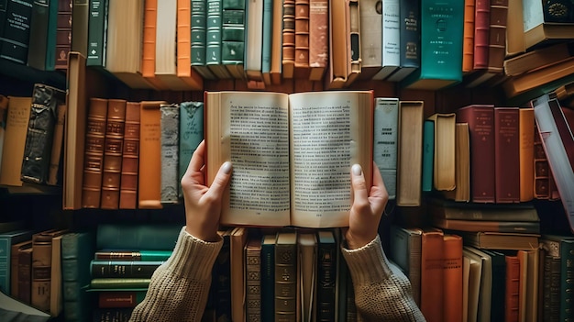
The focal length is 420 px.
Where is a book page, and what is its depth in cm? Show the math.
Pixel: (327, 154)
Edges: (315, 227), (338, 92)
Apparent size = √((338 - 315)² + (227 - 92)²) = 137 px
True size ≈ 21.8 cm
Distance = focal length × true size / apparent size = 420 × 21.8 / 137 = 66.8 cm
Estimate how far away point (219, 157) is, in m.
0.673
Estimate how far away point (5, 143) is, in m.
0.757
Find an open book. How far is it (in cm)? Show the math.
Pixel: (288, 155)
Edges: (205, 161), (370, 149)
Apparent size = √((370 - 205)² + (161 - 149)²) = 165 px
True size ≈ 26.5 cm
Distance = focal length × true size / apparent size = 420 × 26.5 / 165 = 67.5 cm
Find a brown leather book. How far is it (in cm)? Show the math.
Pixel: (113, 153)
Edges: (108, 208), (117, 99)
Apparent size = √((117 - 108)² + (208 - 99)²) = 109 px
True size ≈ 20.2 cm
Distance = focal length × true size / apparent size = 420 × 20.2 / 109 = 77.8 cm
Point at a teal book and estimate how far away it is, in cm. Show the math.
Pixel: (386, 141)
Edges: (385, 97), (390, 199)
Apparent size = √((390 - 385)² + (199 - 97)²) = 102 px
True size ≈ 18.1 cm
Distance = focal length × true size / apparent size = 420 × 18.1 / 102 = 74.5 cm
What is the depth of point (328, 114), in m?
0.664
